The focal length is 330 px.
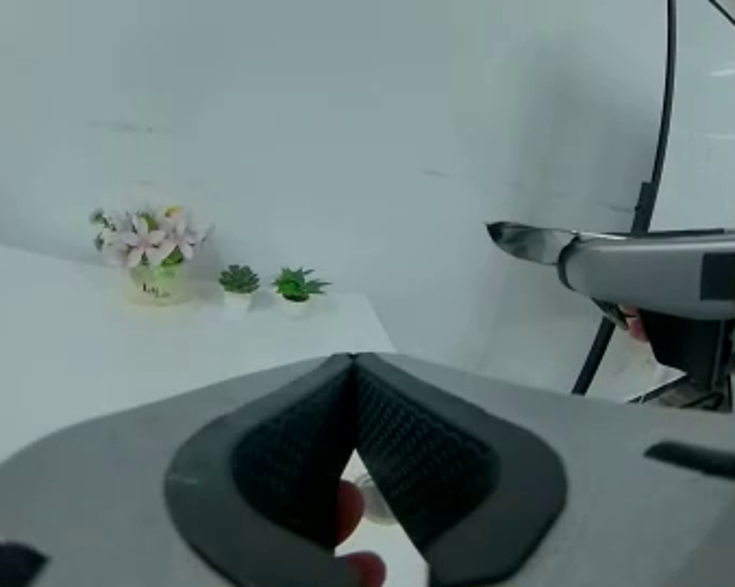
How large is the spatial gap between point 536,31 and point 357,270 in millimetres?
835

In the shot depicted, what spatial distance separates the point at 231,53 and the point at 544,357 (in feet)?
4.506

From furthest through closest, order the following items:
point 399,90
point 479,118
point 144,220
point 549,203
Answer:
1. point 549,203
2. point 479,118
3. point 399,90
4. point 144,220

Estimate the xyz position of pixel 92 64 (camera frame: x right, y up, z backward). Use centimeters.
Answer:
(-60.4, 45.2, -45.3)

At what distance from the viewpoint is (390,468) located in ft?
0.338

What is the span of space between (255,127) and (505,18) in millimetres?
720

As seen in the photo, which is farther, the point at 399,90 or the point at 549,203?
the point at 549,203

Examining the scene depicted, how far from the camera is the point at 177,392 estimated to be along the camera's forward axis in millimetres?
408

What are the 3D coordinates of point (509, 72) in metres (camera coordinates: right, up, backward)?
(0.394, 0.561, -0.700)

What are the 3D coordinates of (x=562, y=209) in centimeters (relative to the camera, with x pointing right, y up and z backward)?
(61.5, 23.3, -93.1)

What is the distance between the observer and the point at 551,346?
3.847ft

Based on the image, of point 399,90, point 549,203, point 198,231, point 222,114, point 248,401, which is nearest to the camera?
point 248,401

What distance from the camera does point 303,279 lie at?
633 mm

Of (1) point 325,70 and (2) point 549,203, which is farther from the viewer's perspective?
(2) point 549,203

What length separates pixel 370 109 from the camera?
0.659 metres

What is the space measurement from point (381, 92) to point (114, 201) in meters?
0.669

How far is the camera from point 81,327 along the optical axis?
0.441 metres

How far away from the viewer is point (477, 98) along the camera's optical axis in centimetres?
71.0

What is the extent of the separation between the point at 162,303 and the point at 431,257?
64.1 cm

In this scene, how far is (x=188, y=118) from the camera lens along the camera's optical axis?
568mm

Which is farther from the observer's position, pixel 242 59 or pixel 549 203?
pixel 549 203

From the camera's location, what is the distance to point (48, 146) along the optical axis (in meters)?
0.503

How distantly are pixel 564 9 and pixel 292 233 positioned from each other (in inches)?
40.52
